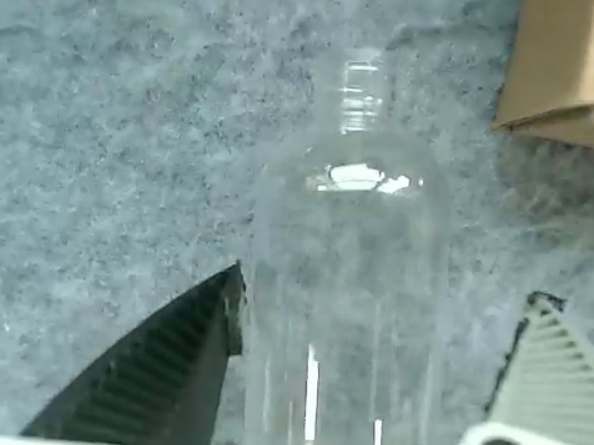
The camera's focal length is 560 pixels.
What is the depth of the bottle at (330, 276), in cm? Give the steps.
Physical span ≈ 4.9 cm
Opposite edges: (252, 271), (444, 284)
Span in pixels = √((444 − 252)² + (284 − 271)²) = 192 px
Depth = focal length × physical span / span in pixels = 560 × 4.9 / 192 = 14.3 cm
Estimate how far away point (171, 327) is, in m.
0.11
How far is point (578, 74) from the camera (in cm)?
10.1
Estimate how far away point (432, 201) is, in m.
0.14
